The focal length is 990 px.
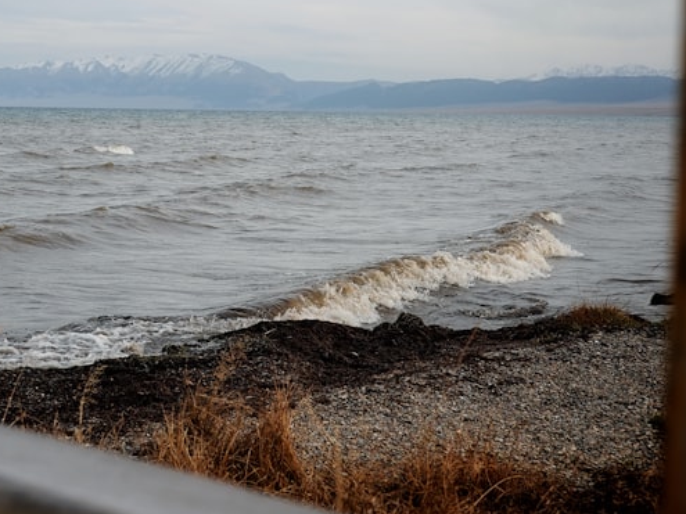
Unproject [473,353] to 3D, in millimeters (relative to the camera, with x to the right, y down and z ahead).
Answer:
(1092, 822, 8747)

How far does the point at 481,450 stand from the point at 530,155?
4346 centimetres

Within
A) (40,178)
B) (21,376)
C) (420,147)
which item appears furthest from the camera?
(420,147)

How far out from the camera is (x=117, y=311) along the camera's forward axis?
10.8 meters

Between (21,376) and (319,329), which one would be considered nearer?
(21,376)

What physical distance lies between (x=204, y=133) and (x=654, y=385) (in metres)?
55.8

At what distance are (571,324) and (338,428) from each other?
4693mm

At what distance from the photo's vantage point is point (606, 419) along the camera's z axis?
676 centimetres

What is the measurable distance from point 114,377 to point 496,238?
416 inches

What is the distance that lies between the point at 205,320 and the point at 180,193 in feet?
44.0

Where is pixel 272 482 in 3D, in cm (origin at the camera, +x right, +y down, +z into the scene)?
(-33, 103, 458)

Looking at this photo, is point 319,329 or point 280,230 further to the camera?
point 280,230

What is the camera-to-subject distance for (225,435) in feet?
16.0

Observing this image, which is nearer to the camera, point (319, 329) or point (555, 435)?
point (555, 435)

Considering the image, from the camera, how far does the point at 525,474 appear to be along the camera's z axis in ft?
15.6

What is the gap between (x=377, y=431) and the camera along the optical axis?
20.7 ft

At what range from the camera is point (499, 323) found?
1102cm

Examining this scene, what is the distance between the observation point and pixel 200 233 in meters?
17.5

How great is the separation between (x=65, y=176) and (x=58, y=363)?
18572mm

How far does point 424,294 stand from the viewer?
12.7 metres

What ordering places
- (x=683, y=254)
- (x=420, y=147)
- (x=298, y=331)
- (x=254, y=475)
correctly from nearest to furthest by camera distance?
(x=683, y=254), (x=254, y=475), (x=298, y=331), (x=420, y=147)

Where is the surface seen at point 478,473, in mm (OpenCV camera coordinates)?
(595, 964, 4619)

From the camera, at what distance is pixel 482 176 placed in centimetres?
3298
